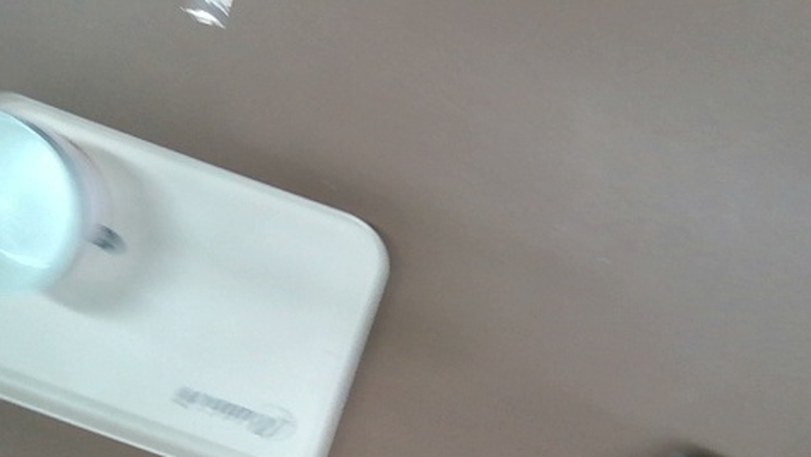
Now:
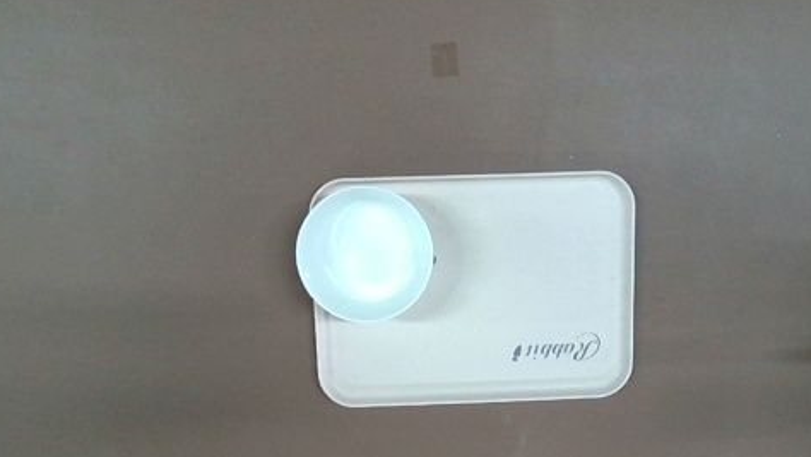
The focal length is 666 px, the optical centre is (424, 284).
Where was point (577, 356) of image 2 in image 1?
[257, 430]
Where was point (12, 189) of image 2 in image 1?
out of view
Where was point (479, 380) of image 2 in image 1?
[129, 412]
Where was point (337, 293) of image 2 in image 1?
out of view
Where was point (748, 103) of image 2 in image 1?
[577, 204]
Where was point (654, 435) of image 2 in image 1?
out of view
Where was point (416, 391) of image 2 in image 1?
[49, 394]
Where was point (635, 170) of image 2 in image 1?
[403, 233]
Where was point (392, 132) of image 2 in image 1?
[114, 65]
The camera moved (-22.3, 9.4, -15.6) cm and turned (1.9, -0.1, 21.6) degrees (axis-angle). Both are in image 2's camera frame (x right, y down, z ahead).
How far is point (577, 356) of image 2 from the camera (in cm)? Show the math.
Same point in image 1: (257, 430)
Lens distortion: small
With the camera's turn undone = (257, 430) rotated by (-1.9, 0.1, -21.6) degrees = (327, 504)
Parallax in x = 327 - 577 = -250 px
Pixels from centre = 327 - 424 = -97 px
Depth = (focal length · move right - pixels from centre · move ahead) / parallax = (666 · (-22.3) - (-97) · (-15.6)) / (-250) = (-14851.8 - 1513.2) / (-250) = -16365 / (-250) = 65.5 cm
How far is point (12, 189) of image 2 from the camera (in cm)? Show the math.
Same point in image 1: out of view, so can't triangulate
Estimated depth ≈ 61.5 cm
